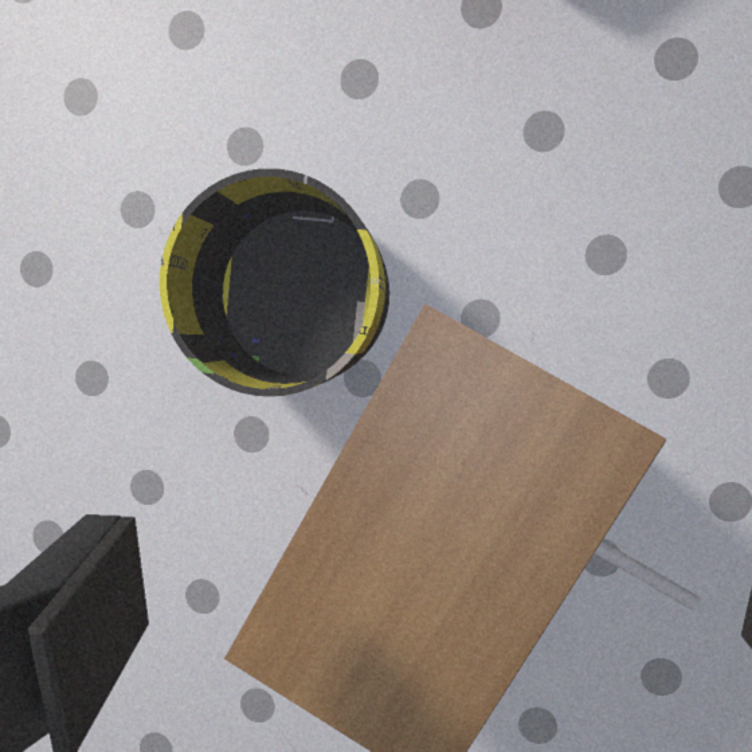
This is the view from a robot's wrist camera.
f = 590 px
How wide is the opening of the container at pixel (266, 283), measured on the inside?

6.1 centimeters

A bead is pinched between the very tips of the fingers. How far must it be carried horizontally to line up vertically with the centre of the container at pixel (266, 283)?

7.6 centimeters

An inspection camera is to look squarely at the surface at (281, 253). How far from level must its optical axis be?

90°

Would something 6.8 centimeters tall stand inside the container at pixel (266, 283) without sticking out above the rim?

No

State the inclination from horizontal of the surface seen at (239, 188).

89°

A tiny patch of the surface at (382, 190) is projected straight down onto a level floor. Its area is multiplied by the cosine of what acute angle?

0°

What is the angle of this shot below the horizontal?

82°

